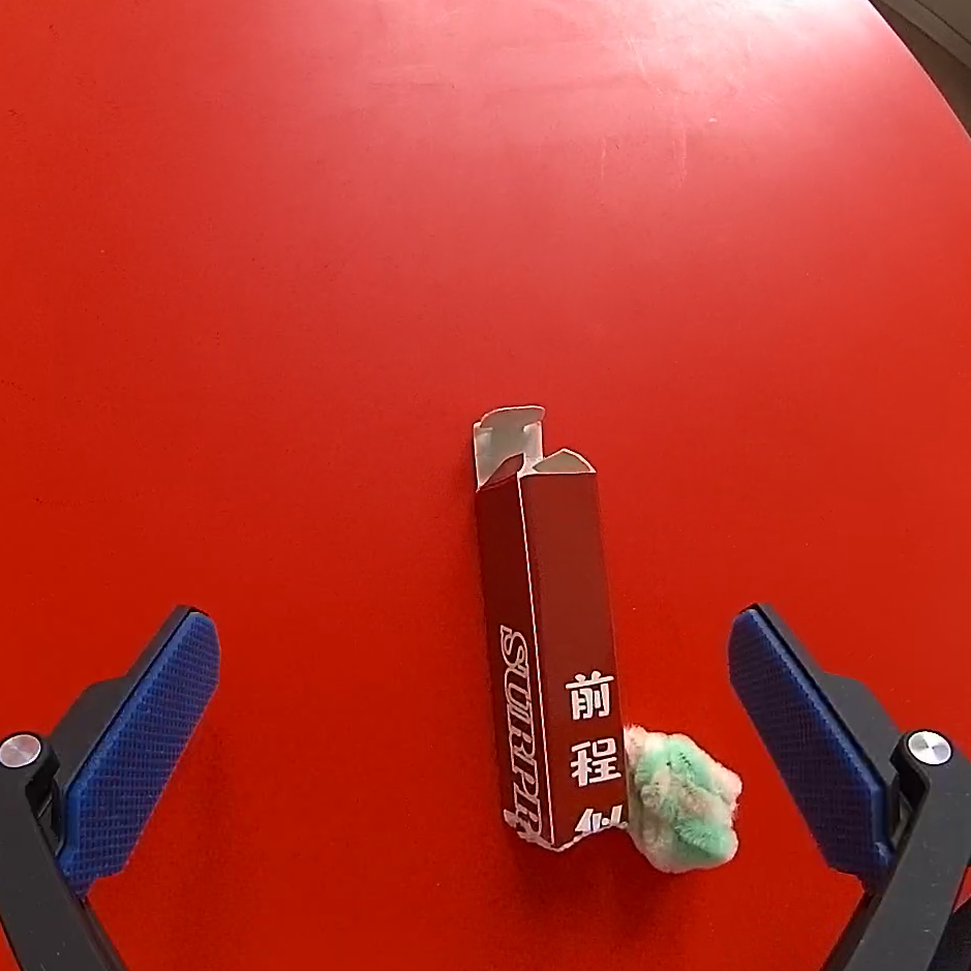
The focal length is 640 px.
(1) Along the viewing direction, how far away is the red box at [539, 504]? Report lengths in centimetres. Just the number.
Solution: 12.6
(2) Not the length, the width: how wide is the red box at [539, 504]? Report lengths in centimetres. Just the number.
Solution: 2.5
